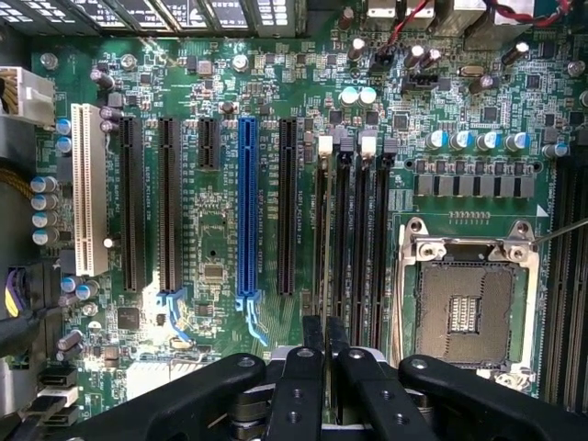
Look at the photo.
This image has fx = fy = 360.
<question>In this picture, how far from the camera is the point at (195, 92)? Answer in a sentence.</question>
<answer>The depth at the point at (195, 92) is 7.3 in.</answer>
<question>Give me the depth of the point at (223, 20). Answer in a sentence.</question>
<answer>Measured from the camera, the point at (223, 20) is 6.7 in away.</answer>
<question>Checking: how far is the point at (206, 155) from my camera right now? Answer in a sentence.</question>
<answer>Along the camera's viewing axis, the point at (206, 155) is 7.1 in out.</answer>
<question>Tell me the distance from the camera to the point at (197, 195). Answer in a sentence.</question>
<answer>The distance from the camera to the point at (197, 195) is 7.5 in.</answer>
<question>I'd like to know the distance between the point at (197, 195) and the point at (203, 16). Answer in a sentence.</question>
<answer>A straight line from the point at (197, 195) to the point at (203, 16) would be 3.3 in long.</answer>
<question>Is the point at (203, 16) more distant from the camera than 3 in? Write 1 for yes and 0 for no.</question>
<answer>1</answer>
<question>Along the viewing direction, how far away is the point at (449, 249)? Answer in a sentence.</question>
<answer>The depth of the point at (449, 249) is 7.4 in.</answer>
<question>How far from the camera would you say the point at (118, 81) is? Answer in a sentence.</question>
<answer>The distance from the camera to the point at (118, 81) is 7.3 in.</answer>
